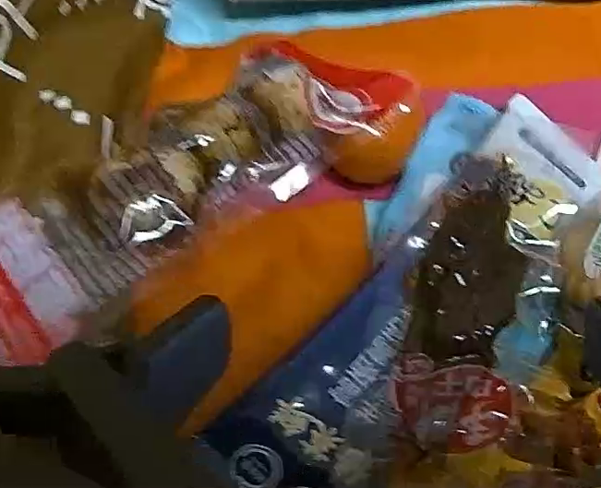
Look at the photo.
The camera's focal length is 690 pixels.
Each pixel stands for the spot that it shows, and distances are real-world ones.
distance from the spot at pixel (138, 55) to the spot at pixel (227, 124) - 8 cm.
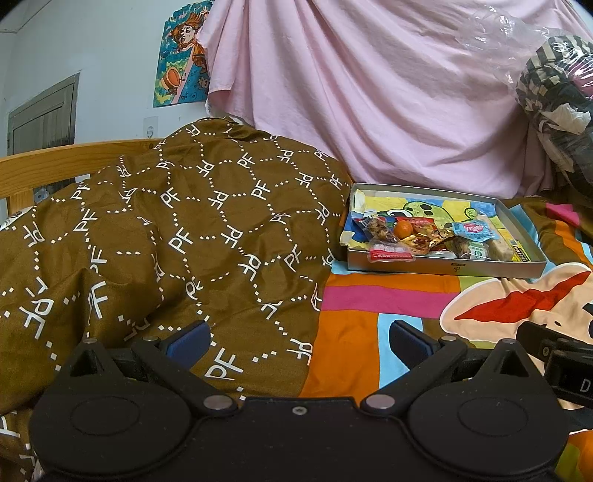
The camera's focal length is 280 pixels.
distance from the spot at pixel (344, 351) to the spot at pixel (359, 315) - 6 cm.
